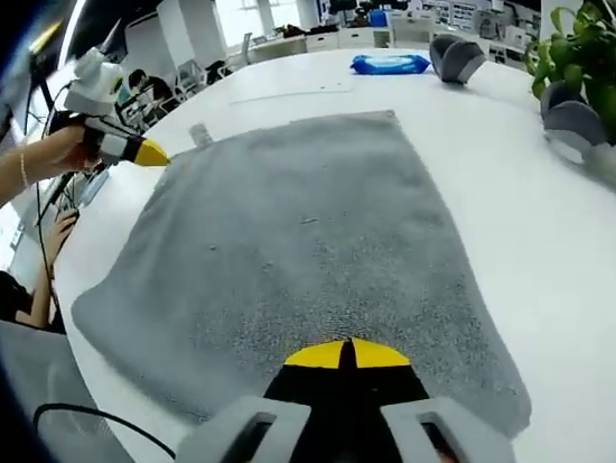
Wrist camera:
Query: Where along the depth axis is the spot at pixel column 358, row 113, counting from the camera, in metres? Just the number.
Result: 0.291
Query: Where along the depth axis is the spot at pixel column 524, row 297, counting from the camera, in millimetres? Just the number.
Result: 101
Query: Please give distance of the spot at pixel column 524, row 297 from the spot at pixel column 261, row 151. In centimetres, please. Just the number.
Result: 29.6
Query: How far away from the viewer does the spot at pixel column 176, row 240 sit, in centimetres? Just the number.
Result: 20.7
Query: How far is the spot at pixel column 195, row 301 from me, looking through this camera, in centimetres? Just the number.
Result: 15.7
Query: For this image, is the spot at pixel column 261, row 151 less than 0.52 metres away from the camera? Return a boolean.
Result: True
